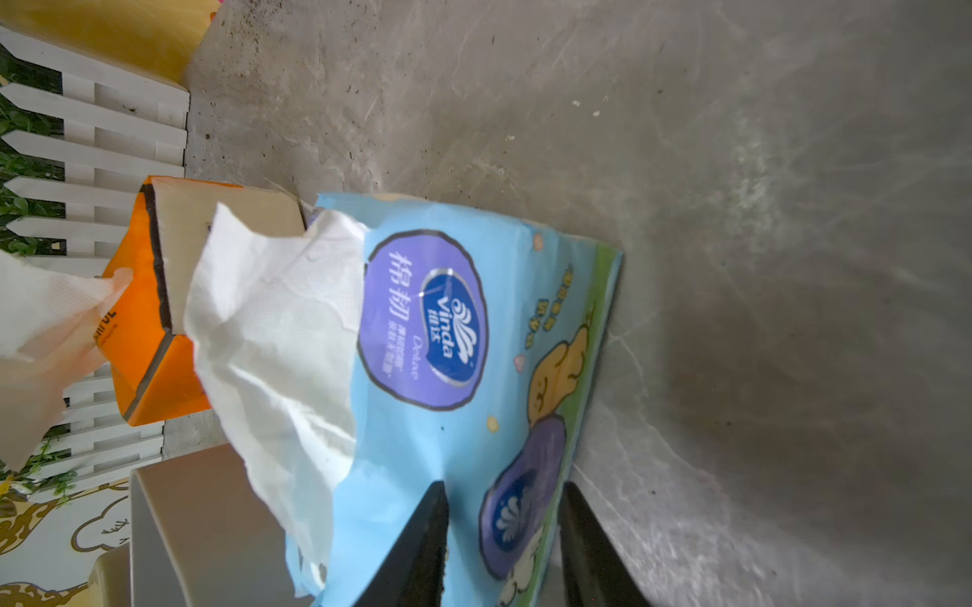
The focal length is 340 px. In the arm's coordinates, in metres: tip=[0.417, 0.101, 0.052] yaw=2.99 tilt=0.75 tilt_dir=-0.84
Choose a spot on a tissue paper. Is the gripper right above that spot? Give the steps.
Tissue paper: pixel (271, 319)
Going straight down, the gripper lands at: (498, 498)
Error right in the picture ≈ -0.079 m
Error up in the picture ≈ 0.043 m
Picture right, in the arm's axes = (cos(yaw), sin(yaw)) = (cos(2.99), sin(2.99)) = (-0.989, 0.151)
Picture up, in the arm's axes = (-sin(yaw), cos(yaw)) = (-0.151, -0.989)
Move = error right × picture right + error up × picture up = -0.079 × (-0.989, 0.151) + 0.043 × (-0.151, -0.989) = (0.072, -0.054) m
Goal = tip + move = (0.417, 0.101) + (0.072, -0.054) = (0.489, 0.047) m
Length of the move = √(0.072² + (-0.054)²) = 0.090 m
Lined up (within 0.02 m)? 0.090 ≥ 0.02, so no
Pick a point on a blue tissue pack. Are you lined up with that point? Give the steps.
Blue tissue pack: pixel (484, 312)
Going straight down, the gripper lands at: (498, 498)
Error right in the picture ≈ 0.003 m
Error up in the picture ≈ 0.048 m
Picture right, in the arm's axes = (cos(yaw), sin(yaw)) = (cos(2.99), sin(2.99)) = (-0.989, 0.151)
Picture up, in the arm's axes = (-sin(yaw), cos(yaw)) = (-0.151, -0.989)
Move = error right × picture right + error up × picture up = 0.003 × (-0.989, 0.151) + 0.048 × (-0.151, -0.989) = (-0.010, -0.047) m
Goal = tip + move = (0.417, 0.101) + (-0.010, -0.047) = (0.407, 0.054) m
Length of the move = √((-0.010)² + (-0.047)²) = 0.048 m
Lined up (within 0.02 m)? 0.048 ≥ 0.02, so no
